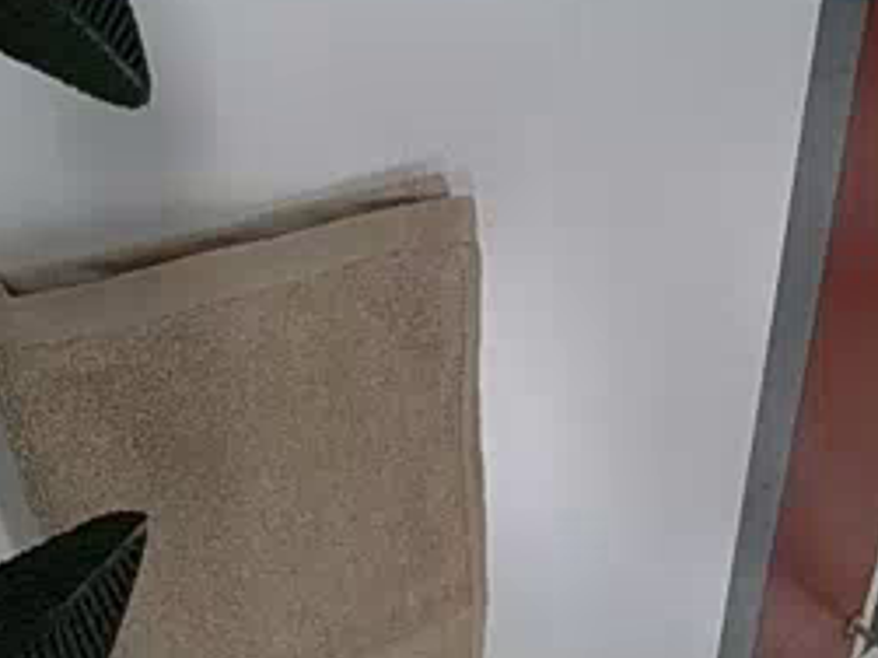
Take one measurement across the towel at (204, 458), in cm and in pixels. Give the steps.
Real size ≈ 18.8 cm
Endpoints: (21, 463), (476, 452)
Apparent size = √((476 − 21)² + (463 − 452)²) = 455 px
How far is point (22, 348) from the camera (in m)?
0.233
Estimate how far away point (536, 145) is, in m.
0.326
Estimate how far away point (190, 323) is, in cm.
26.2
